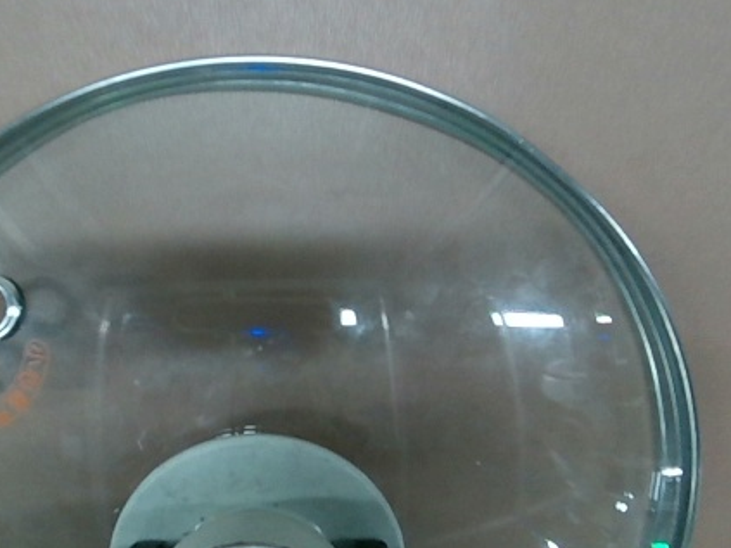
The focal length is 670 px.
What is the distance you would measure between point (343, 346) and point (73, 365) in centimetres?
7.5

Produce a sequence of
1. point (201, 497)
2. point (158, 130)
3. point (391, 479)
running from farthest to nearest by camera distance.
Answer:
point (391, 479) > point (158, 130) > point (201, 497)

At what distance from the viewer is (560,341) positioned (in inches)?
7.58

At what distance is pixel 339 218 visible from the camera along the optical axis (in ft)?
0.590

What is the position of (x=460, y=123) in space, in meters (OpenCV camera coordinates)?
(0.024, -0.038, 0.178)

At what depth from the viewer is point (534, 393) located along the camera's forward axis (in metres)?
0.194

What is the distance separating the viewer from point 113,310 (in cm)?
17.7

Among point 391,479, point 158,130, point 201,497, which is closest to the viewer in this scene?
point 201,497

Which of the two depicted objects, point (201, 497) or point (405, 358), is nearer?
point (201, 497)

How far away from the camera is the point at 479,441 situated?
0.194m

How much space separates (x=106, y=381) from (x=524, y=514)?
0.420 ft

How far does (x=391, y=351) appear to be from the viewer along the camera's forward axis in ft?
0.614

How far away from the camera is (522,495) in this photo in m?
0.199

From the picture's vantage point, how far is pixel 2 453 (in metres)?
0.177

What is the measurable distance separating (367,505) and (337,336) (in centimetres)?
4.8

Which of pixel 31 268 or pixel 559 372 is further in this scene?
pixel 559 372

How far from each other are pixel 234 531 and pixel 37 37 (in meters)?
0.128

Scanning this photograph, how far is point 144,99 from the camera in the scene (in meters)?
0.169

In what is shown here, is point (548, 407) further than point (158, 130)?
Yes

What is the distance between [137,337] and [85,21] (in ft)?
0.268

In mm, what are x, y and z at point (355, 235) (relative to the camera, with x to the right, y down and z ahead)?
(-3, -10, 181)

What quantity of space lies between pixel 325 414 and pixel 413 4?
110 mm

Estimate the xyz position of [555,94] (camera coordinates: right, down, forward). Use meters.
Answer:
(0.049, -0.046, 0.183)
